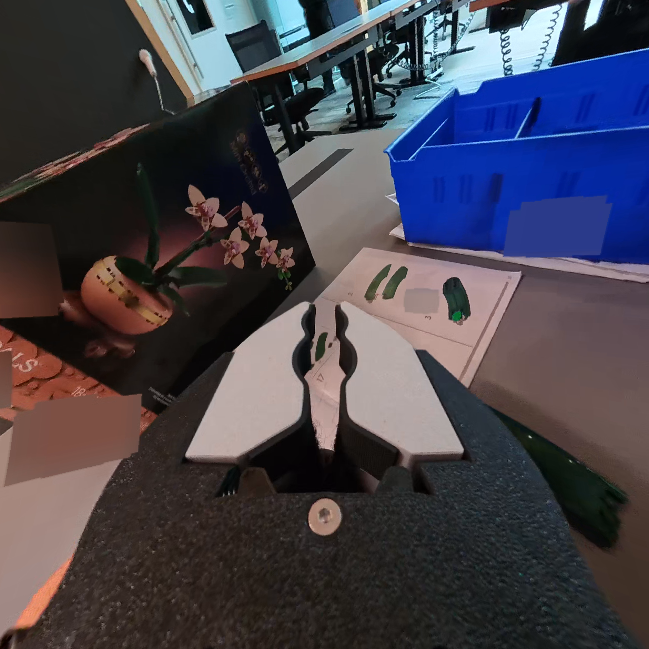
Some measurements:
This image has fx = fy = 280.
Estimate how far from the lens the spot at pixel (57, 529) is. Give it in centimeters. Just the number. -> 22.2
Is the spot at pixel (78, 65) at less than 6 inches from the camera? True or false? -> false
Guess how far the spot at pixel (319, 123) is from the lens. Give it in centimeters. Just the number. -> 349.4
